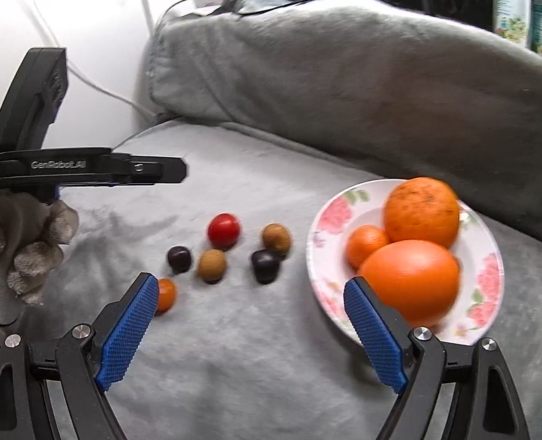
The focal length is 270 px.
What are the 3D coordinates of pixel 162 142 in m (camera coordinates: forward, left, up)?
(0.418, 0.186, 0.135)

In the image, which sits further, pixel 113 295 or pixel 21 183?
pixel 113 295

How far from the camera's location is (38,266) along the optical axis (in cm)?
12.5

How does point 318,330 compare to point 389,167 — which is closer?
point 318,330

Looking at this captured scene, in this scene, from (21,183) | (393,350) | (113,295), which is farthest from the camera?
(113,295)

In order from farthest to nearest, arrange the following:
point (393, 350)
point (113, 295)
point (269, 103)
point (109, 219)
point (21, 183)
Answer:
point (269, 103) → point (109, 219) → point (113, 295) → point (21, 183) → point (393, 350)

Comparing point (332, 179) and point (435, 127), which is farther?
point (332, 179)

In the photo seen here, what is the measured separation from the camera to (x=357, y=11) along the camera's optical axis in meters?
0.202

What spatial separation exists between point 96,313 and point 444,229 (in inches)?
12.14

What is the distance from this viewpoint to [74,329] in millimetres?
64

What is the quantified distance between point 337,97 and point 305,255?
17.9 centimetres

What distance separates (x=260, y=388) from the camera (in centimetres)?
15.5

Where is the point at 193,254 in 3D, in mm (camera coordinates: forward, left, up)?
(247, 75, -34)

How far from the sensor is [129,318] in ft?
0.262

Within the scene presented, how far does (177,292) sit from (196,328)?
0.138 feet

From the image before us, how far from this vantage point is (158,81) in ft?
1.310

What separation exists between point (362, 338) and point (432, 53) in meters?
0.250

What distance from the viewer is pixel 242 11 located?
0.270 meters

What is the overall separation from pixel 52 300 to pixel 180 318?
0.160 m

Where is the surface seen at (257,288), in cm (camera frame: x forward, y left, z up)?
(21.6, 1.1, -5.7)

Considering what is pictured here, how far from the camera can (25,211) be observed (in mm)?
114

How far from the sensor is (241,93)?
1.188ft

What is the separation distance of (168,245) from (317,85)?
0.799 ft
